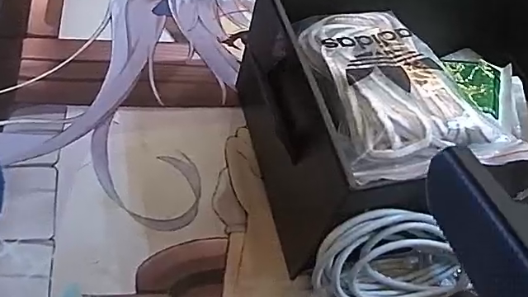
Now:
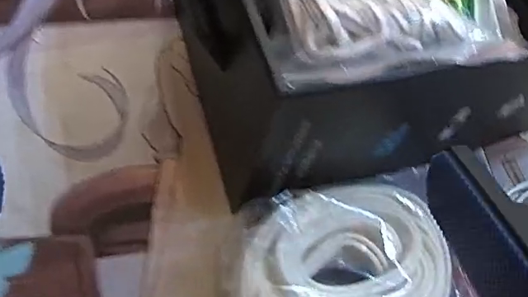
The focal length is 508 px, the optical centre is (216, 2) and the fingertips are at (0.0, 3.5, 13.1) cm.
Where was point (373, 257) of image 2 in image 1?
out of view
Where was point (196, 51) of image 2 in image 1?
[266, 142]
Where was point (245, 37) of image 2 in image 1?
[318, 138]
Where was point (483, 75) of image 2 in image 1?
[504, 171]
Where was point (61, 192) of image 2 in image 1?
[144, 258]
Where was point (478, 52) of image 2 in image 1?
[501, 154]
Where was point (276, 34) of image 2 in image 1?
[342, 136]
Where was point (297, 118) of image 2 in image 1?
[360, 207]
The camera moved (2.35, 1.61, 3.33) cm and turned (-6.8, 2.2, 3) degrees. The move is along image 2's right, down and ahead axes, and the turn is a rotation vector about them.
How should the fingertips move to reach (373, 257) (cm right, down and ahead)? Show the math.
In image 1: out of view, so can't triangulate
Depth by eye ≈ 14.7 cm
Right of the camera ≈ 5.2 cm
Down from the camera ≈ 8.4 cm
Offset = (right, down, depth) - fingertips = (5.2, 8.4, 14.7) - (0.0, 3.5, 13.1) = (5.2, 4.9, 1.6) cm
Would the fingertips close on that exact spot? no
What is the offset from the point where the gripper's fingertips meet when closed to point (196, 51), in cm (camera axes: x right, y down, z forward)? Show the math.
In image 1: (266, 142)
Lens distortion: small
With the camera's turn undone = (266, 142) rotated by (6.8, -2.2, -3) degrees = (251, 76)
Disparity in x = 251 - 196 = 55 px
Pixels from centre = 251 - 216 = 35 px
Depth = (focal length · move right - pixels from centre · move ahead) / disparity = (508 · 2.35 - 35 · 3.33) / 55 = (1193.8 - 116.55) / 55 = 1077.25 / 55 = 19.6 cm
Right of the camera = (x - centre x) · depth / focal length = (196 - 216) · 19.6 / 508 = -0.8 cm
Down from the camera = (y - centre y) · depth / focal length = (51 - 2) · 19.6 / 508 = 1.9 cm
Offset = (right, down, depth) - fingertips = (-0.8, 1.9, 19.6) - (0.0, 3.5, 13.1) = (-0.8, -1.6, 6.5) cm
Would the fingertips close on that exact spot? no
